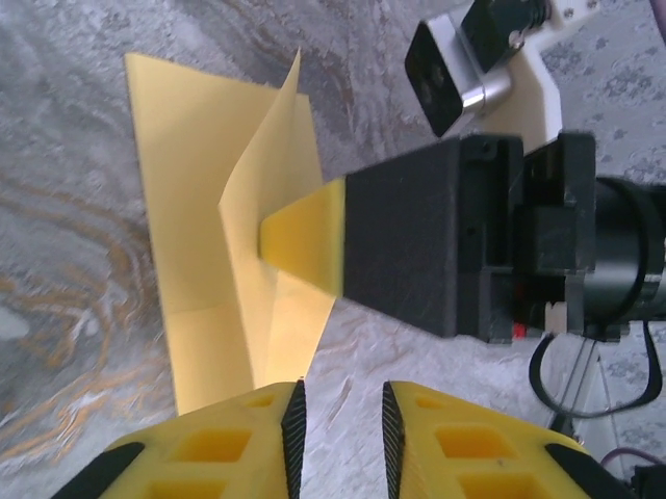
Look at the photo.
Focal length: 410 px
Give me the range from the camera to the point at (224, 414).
I'd estimate 7.3cm.
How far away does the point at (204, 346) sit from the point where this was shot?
That's 15.3cm.
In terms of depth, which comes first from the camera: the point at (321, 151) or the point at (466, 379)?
It's the point at (321, 151).
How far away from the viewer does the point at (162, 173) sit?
It's 14.9cm away.
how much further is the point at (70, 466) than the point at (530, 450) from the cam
Looks like 5.7cm.
